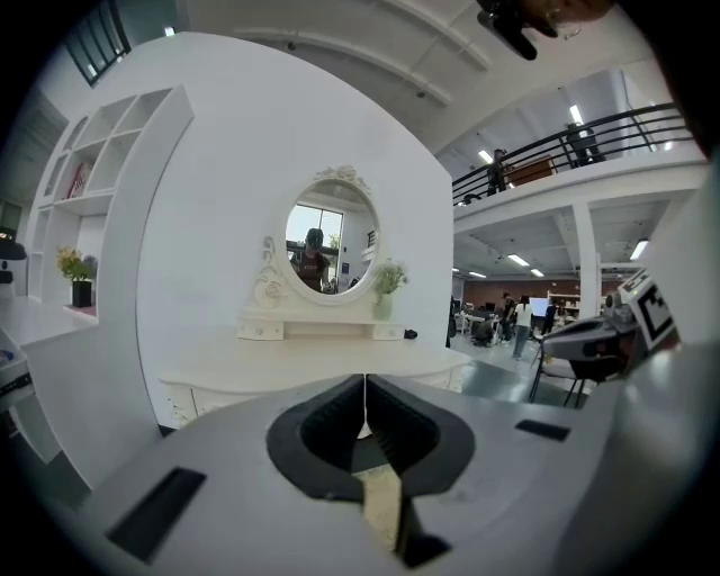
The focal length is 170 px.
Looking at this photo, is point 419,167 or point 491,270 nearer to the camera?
point 419,167

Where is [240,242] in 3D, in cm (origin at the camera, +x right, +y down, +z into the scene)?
(-51.9, -20.1, 62.1)

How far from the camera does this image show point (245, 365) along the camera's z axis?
1.222 feet

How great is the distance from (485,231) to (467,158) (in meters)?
2.61

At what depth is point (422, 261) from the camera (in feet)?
3.29

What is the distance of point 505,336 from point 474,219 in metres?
4.27

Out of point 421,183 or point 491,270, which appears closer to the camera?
point 421,183

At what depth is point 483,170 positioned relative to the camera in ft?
8.51

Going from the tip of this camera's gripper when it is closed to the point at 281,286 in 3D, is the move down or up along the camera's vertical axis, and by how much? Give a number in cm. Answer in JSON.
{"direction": "up", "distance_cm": 6.6}

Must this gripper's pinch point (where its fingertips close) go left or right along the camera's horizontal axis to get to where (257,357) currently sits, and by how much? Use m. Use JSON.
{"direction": "left", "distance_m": 0.311}

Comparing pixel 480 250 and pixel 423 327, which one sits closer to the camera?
pixel 423 327

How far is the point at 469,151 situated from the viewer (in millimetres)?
3324

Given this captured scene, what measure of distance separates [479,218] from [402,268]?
3046mm

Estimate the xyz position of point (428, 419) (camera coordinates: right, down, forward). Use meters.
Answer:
(0.027, 0.052, 0.055)

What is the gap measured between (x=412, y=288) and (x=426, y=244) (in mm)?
318

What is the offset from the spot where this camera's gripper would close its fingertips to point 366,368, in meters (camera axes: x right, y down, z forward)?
(0.006, 0.175, 0.349)

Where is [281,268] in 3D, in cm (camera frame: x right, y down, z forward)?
(-34.2, -9.0, 68.6)

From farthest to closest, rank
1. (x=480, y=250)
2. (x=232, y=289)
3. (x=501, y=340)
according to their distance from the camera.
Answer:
1. (x=501, y=340)
2. (x=480, y=250)
3. (x=232, y=289)

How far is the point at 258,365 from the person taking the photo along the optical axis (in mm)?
389

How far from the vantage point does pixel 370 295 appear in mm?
850

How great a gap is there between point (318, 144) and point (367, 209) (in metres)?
0.45

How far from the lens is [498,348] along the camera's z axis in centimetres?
389.6

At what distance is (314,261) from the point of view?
0.77 metres

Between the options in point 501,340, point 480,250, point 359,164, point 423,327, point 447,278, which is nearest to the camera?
point 359,164

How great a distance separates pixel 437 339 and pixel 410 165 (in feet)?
3.98

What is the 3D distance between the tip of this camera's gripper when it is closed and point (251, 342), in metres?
0.58

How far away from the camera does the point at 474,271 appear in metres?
5.16
